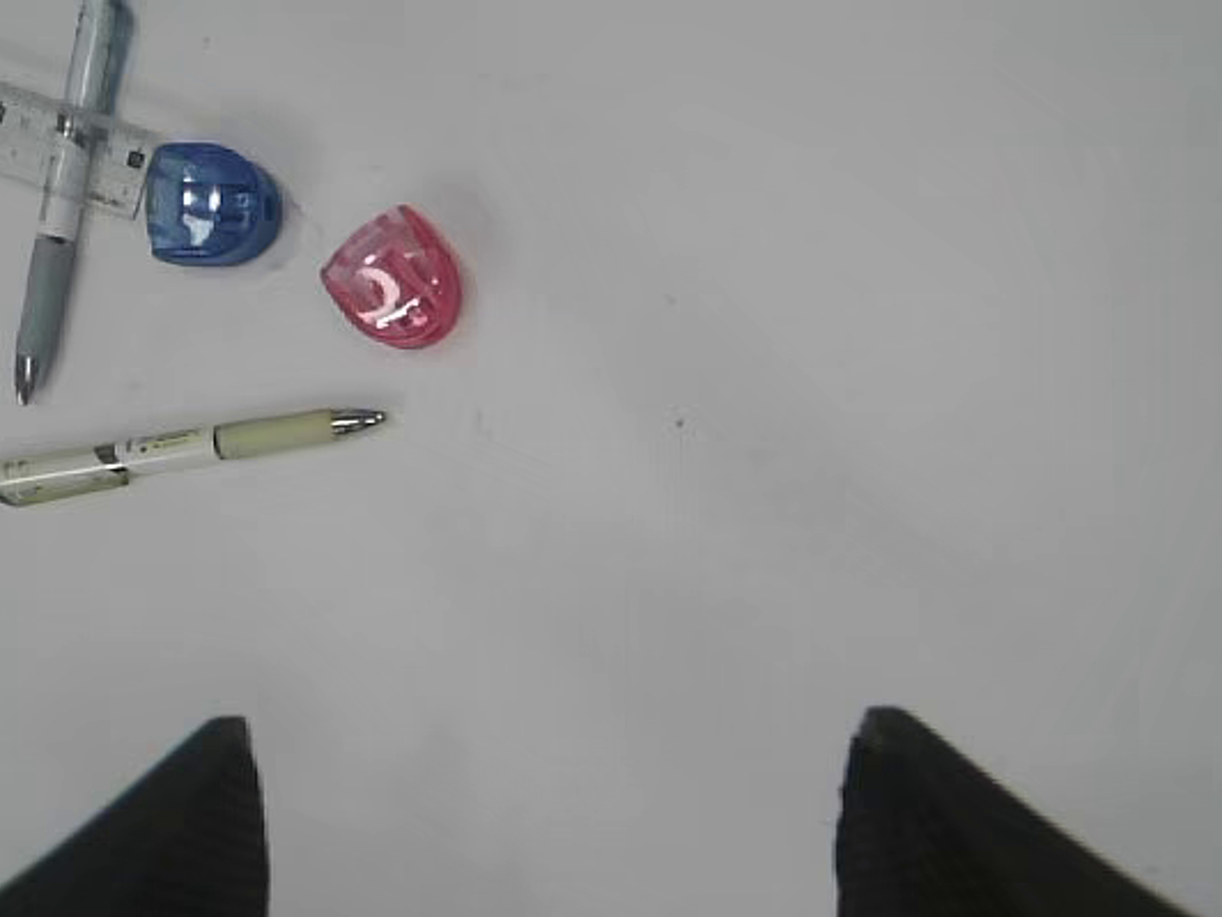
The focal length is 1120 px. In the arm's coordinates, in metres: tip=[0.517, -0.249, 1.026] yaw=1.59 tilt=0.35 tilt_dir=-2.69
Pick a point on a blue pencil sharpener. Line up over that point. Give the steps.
Blue pencil sharpener: pixel (212, 201)
Going straight down, the gripper lands at: (641, 507)
Gap right in the picture: about -0.134 m
Gap up in the picture: about 0.096 m
Picture right, in the arm's axes = (cos(yaw), sin(yaw)) = (cos(1.59), sin(1.59)) = (-0.019, 1.000)
Picture up, in the arm's axes = (-sin(yaw), cos(yaw)) = (-1.000, -0.019)
Move = gap right * picture right + gap up * picture up = -0.134 * (-0.019, 1.000) + 0.096 * (-1.000, -0.019) = (-0.093, -0.136) m
Goal = tip + move = (0.517, -0.249) + (-0.093, -0.136) = (0.424, -0.385) m
Length of the move = sqrt((-0.093)^2 + (-0.136)^2) = 0.165 m
Lined up to begin with (within 0.02 m)? 0.165 >= 0.02, so no
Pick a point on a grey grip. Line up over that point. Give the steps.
Grey grip: pixel (49, 286)
Going straight down, the gripper lands at: (641, 507)
Gap right in the picture: about -0.194 m
Gap up in the picture: about 0.070 m
Picture right, in the arm's axes = (cos(yaw), sin(yaw)) = (cos(1.59), sin(1.59)) = (-0.019, 1.000)
Picture up, in the arm's axes = (-sin(yaw), cos(yaw)) = (-1.000, -0.019)
Move = gap right * picture right + gap up * picture up = -0.194 * (-0.019, 1.000) + 0.070 * (-1.000, -0.019) = (-0.066, -0.195) m
Goal = tip + move = (0.517, -0.249) + (-0.066, -0.195) = (0.451, -0.444) m
Length of the move = sqrt((-0.066)^2 + (-0.195)^2) = 0.206 m
Lined up to begin with (within 0.02 m)? 0.206 >= 0.02, so no
